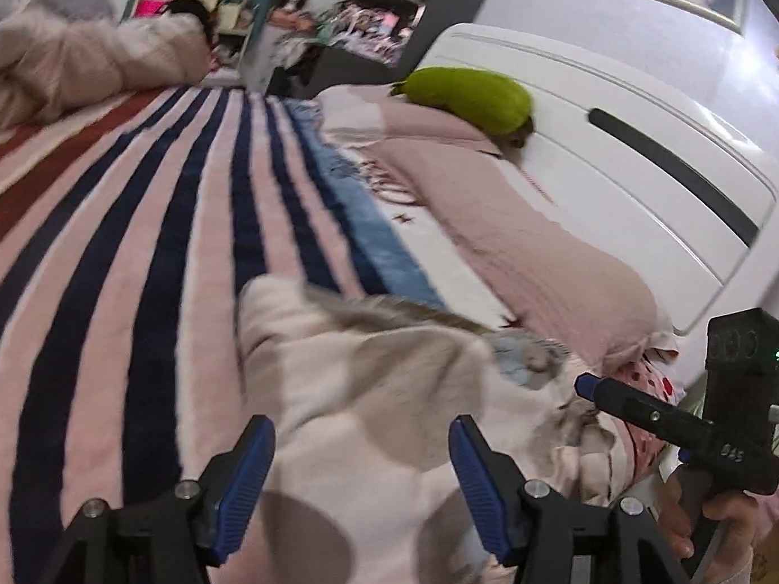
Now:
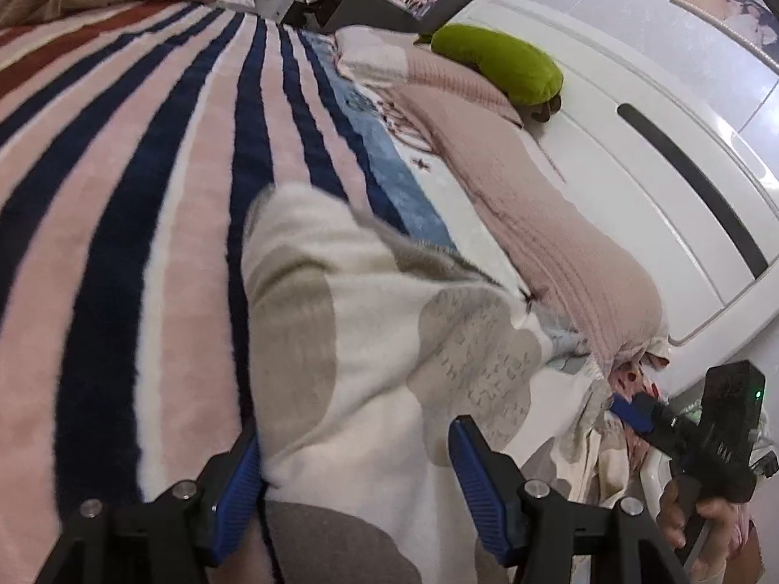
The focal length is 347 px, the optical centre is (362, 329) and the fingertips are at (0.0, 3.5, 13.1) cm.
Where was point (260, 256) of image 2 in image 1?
[244, 334]
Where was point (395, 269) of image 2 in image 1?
[335, 329]
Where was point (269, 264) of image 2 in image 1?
[249, 339]
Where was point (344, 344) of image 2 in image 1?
[289, 388]
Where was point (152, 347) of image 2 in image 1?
[186, 399]
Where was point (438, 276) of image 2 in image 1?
[376, 327]
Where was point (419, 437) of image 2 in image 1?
[374, 450]
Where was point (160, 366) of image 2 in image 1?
[192, 411]
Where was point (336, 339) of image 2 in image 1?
[283, 386]
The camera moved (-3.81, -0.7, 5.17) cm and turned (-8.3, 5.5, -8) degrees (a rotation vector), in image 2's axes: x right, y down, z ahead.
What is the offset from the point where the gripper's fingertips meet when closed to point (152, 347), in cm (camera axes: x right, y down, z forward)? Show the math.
Same point in image 1: (186, 399)
Lens distortion: too large to triangulate
Estimated depth: about 11.8 cm
Right of the camera: about -8.3 cm
Down from the camera: about 0.7 cm
Offset = (right, down, depth) - fingertips = (-8.3, 0.7, 11.8) - (0.0, 3.5, 13.1) = (-8.3, -2.8, -1.3) cm
Between the fingers? no
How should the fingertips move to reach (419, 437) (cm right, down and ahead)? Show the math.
Same point in image 1: (374, 450)
Lens distortion: small
Without the rotation = (374, 450) rotated by (8.3, -5.5, 8) degrees = (328, 395)
Parallax in x = 328 - 419 = -91 px
Pixels from centre = 328 - 362 = -34 px
Depth = (focal length * move right - pixels from centre * move ahead) / parallax = (347 * (-3.81) - (-34) * 5.17) / (-91) = (-1322.07 - (-175.78)) / (-91) = -1146.29 / (-91) = 12.6 cm
Right of the camera = (x - centre x) * depth / focal length = (419 - 362) * 12.6 / 347 = 2.1 cm
Down from the camera = (y - centre y) * depth / focal length = (437 - 329) * 12.6 / 347 = 3.9 cm
Offset = (right, down, depth) - fingertips = (2.1, 3.9, 12.6) - (0.0, 3.5, 13.1) = (2.1, 0.4, -0.5) cm
Between the fingers? maybe
